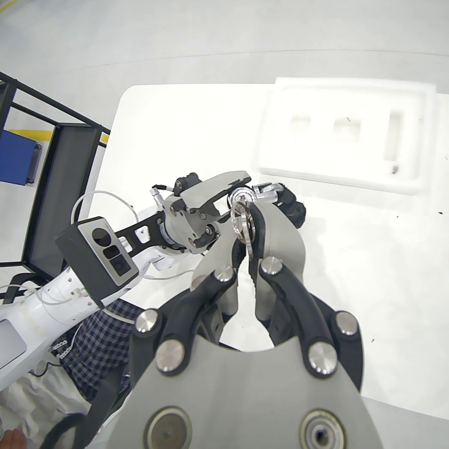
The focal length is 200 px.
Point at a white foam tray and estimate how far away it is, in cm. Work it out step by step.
Position in the image: (346, 179)
Opposite edges: (266, 124), (431, 140)
Apparent size = sqrt((431 - 266)^2 + (140 - 124)^2) = 166 px
Physical size: about 31.6 cm
Depth = focal length * physical size / apparent size = 200 * 31.6 / 166 = 38.1 cm
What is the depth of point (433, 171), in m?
0.367
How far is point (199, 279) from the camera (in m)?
0.085
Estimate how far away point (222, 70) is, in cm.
128.8
